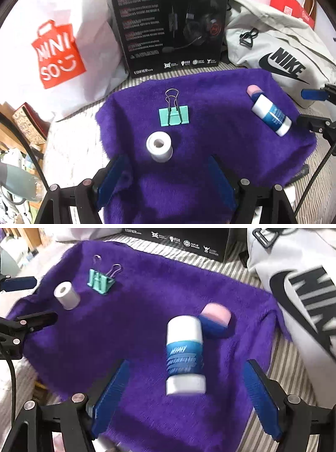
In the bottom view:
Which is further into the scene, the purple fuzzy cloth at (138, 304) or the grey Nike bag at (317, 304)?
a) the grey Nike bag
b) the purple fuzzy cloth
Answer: b) the purple fuzzy cloth
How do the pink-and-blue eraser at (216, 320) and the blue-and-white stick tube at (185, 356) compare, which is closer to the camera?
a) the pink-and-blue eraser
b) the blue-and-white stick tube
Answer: b) the blue-and-white stick tube
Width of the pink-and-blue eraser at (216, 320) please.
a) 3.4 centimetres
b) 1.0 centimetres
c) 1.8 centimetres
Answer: a) 3.4 centimetres
